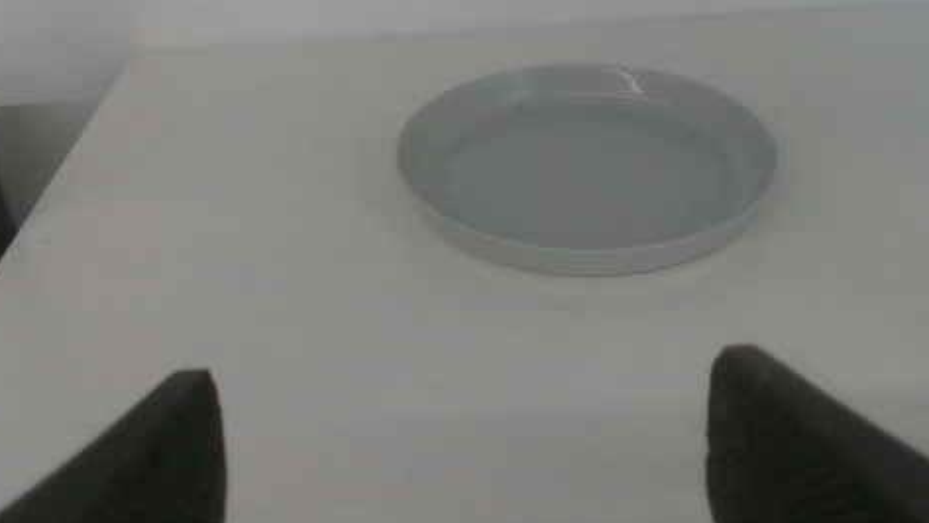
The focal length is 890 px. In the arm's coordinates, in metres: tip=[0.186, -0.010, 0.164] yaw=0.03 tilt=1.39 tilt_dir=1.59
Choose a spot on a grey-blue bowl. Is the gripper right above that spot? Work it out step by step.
Grey-blue bowl: pixel (588, 164)
Going straight down, the gripper lands: below the picture
Offset right in the picture: about 0.073 m
Offset up in the picture: about 0.320 m
Picture right, in the arm's axes = (cos(yaw), sin(yaw)) = (cos(0.03), sin(0.03)) = (1.000, 0.030)
Picture up, in the arm's axes = (-sin(yaw), cos(yaw)) = (-0.030, 1.000)
Move = offset right * picture right + offset up * picture up = 0.073 * (1.000, 0.030) + 0.320 * (-0.030, 1.000) = (0.063, 0.322) m
Goal = tip + move = (0.186, -0.010) + (0.063, 0.322) = (0.249, 0.312) m
Distance to move = sqrt(0.063^2 + 0.322^2) = 0.328 m
Lined up (within 0.02 m)? 0.328 >= 0.02, so no
